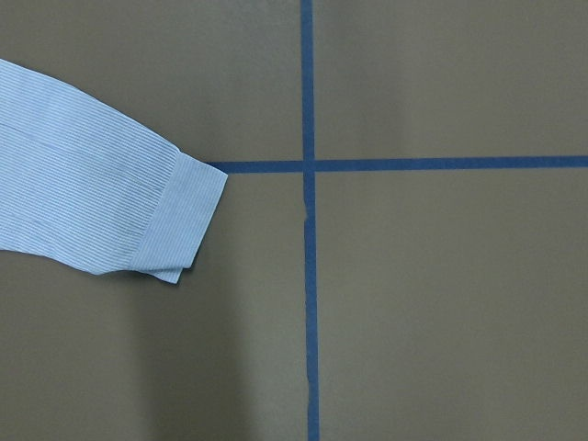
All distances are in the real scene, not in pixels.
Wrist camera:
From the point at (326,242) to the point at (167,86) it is 0.19m.
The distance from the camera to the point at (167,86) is 0.36m.
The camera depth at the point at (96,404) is 0.36m.
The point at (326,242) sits 0.36m from the camera.
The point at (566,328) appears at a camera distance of 0.37m.
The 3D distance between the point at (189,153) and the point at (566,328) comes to 0.36m.
